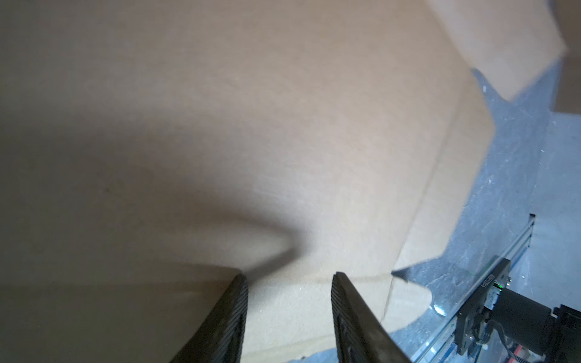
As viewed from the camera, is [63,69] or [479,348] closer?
[63,69]

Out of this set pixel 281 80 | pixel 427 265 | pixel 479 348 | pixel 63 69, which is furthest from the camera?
pixel 479 348

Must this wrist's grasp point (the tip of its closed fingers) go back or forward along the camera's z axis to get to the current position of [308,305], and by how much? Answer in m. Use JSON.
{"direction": "forward", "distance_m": 0.027}

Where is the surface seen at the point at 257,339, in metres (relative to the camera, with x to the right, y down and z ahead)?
(-0.017, 0.081, 0.105)

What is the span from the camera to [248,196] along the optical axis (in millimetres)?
92

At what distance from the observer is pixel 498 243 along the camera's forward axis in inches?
13.68

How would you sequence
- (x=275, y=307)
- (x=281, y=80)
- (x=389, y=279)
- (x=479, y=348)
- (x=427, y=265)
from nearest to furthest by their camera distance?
1. (x=281, y=80)
2. (x=275, y=307)
3. (x=389, y=279)
4. (x=427, y=265)
5. (x=479, y=348)

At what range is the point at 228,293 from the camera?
0.082 m

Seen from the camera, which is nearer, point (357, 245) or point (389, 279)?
point (357, 245)

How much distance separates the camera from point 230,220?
0.090m

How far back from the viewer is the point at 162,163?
2.93 inches

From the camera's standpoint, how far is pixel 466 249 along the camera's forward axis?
0.263 meters

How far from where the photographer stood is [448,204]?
0.677 feet

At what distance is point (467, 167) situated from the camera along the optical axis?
0.219m

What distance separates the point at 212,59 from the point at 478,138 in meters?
0.278

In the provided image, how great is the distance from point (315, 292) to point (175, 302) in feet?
0.246

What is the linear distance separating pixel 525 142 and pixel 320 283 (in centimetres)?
44.7

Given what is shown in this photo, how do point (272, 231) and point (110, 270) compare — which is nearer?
point (110, 270)

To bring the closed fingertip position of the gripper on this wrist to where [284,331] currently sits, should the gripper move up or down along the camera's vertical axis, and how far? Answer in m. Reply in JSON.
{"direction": "down", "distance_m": 0.033}

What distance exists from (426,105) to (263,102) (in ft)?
0.405

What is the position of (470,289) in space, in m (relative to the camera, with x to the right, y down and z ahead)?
(0.266, 0.162, 0.301)

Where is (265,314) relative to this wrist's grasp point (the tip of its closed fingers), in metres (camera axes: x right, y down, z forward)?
(-0.012, 0.018, 0.012)

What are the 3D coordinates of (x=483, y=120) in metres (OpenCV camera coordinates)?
(0.210, -0.052, 0.221)

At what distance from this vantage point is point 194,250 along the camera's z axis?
0.276 ft

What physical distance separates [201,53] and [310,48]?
0.155 ft

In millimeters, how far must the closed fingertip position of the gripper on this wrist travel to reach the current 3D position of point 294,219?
31
